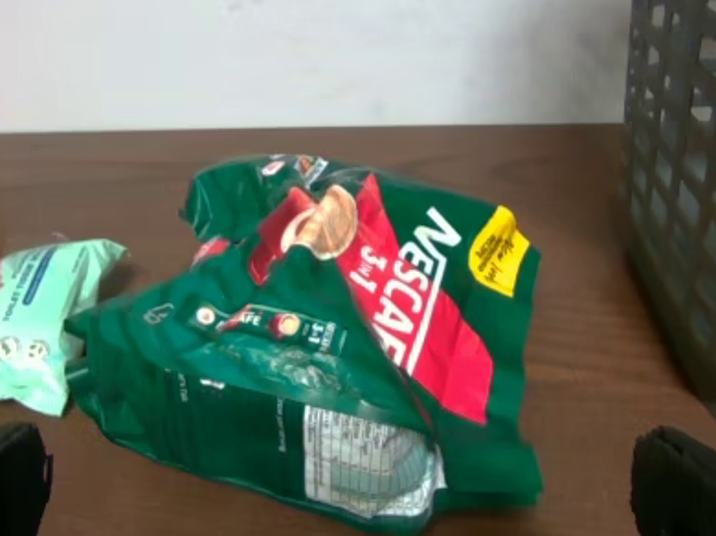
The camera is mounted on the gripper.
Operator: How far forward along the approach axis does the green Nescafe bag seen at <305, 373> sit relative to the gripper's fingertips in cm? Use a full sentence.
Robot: Only counting the approach direction, the green Nescafe bag seen at <305, 373> is forward of the fingertip plane by 11.7 centimetres.
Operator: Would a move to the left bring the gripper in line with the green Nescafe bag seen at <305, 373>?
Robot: yes
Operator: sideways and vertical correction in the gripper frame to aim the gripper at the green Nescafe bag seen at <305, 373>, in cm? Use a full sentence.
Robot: The sideways and vertical offset from the gripper's axis to the green Nescafe bag seen at <305, 373> is 1.3 centimetres left and 7.5 centimetres down.
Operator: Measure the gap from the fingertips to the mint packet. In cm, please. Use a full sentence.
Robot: The gap between the jaw tips and the mint packet is about 29.5 centimetres.
